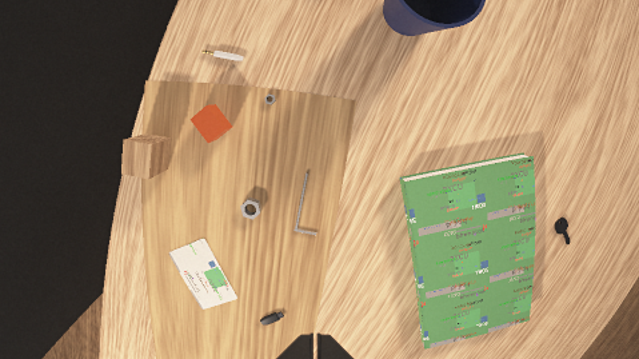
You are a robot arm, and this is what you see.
- What two moves in the plane normal to the approach direction would put the TCP in line with the cup? A rough figure will do.
- 112 mm right, 176 mm up.
- pointing at the plug at pixel (224, 55): required horizontal and vertical move
A rough figure will do.
- 88 mm left, 121 mm up.
- how far ahead of the gripper tips is the block at pixel (211, 123) along its axis
A rough figure will do.
- About 242 mm.
- Does the end effector need a leftward or rightward shift to align with point (518, 120)?
- Right.
- The book: still ahead of the fingertips after they advance 500 mm in the direction they face?
- No.
- For a straight-on approach to the block at pixel (211, 123), what lateral and vertical repositioning does the gripper need first? A rough figure will do.
- 98 mm left, 54 mm up.
- gripper to the hex key at pixel (300, 206): go left or go right?
- Left.
- Report fingertip-to-point (171, 42) range. A rough figure will do.
- About 339 mm.
